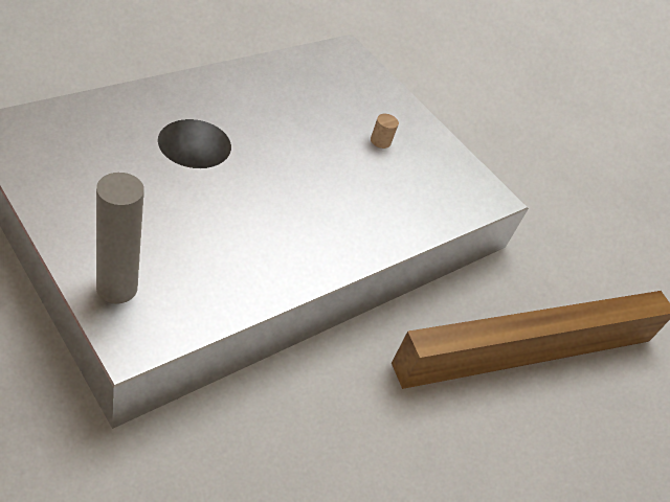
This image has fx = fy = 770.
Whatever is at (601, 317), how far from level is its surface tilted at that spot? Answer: 0°
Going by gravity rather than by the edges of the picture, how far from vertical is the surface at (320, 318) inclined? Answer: 0°
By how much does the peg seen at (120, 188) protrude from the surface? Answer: 39 mm
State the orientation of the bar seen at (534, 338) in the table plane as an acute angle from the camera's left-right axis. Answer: 19°
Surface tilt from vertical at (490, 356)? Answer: 0°
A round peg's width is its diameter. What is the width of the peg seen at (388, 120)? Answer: 8 mm
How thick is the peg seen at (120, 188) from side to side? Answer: 11 mm
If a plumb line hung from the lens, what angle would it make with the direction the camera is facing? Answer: 43°
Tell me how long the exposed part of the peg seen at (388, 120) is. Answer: 10 mm
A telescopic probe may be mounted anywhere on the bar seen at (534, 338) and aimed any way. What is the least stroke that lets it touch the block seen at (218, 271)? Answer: 20 mm
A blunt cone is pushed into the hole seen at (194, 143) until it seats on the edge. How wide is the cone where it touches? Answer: 24 mm
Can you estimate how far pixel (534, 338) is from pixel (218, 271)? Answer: 100 mm
